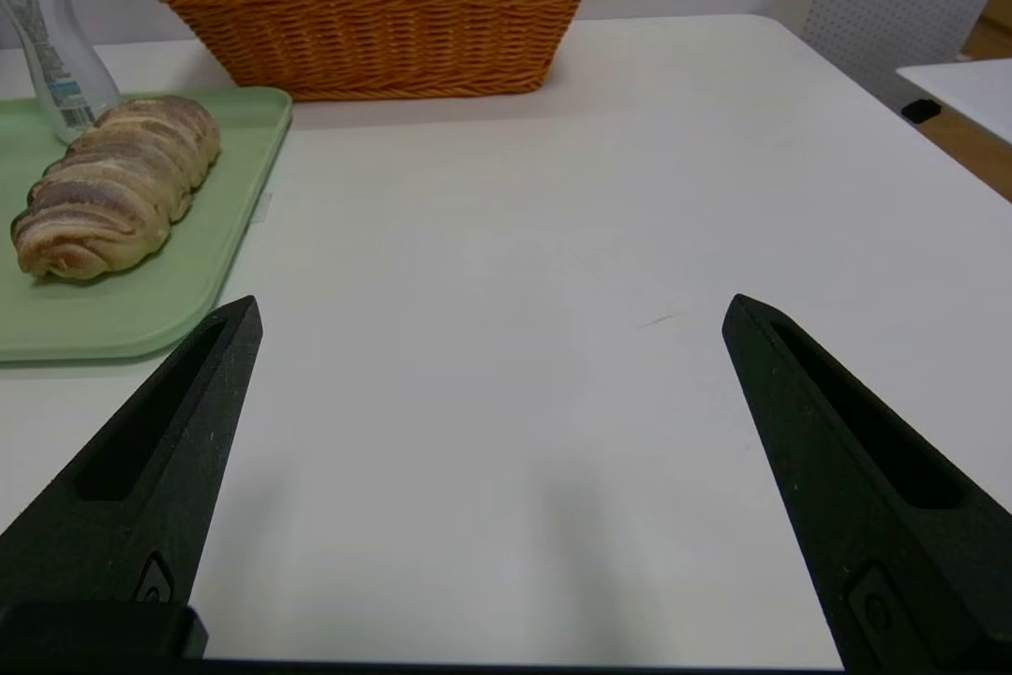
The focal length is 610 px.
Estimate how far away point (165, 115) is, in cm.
33.8
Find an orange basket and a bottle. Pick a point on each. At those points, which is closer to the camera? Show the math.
Orange basket: pixel (377, 42), depth ≈ 42.2 cm
Bottle: pixel (59, 69), depth ≈ 37.1 cm
Compare the depths: 37.1 < 42.2
Answer: bottle
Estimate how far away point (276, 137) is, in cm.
39.4
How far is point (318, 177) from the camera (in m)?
0.369
